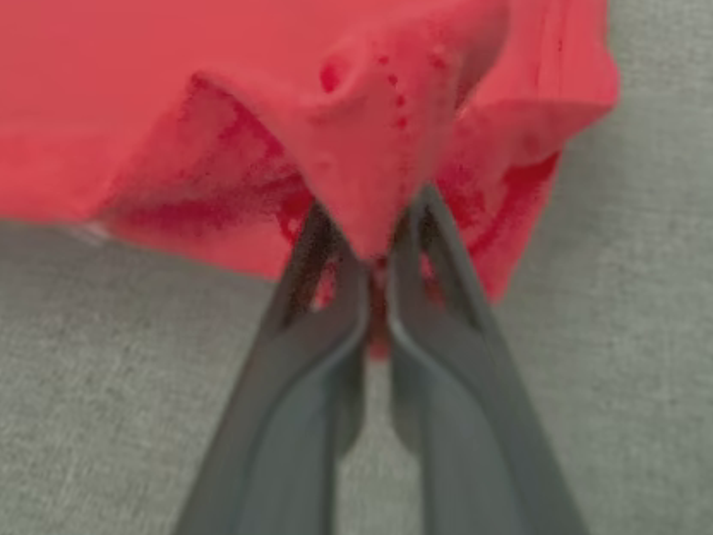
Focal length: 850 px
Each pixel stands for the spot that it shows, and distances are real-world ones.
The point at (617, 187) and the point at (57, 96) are five inches apart.
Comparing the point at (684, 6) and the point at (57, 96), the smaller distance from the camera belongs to the point at (57, 96).
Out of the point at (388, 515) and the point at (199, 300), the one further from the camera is the point at (199, 300).
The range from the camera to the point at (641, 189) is eight inches.
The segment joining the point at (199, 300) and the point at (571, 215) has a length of three inches.
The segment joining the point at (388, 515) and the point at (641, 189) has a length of four inches.
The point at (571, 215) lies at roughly eight inches from the camera.
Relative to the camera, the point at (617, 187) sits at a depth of eight inches.
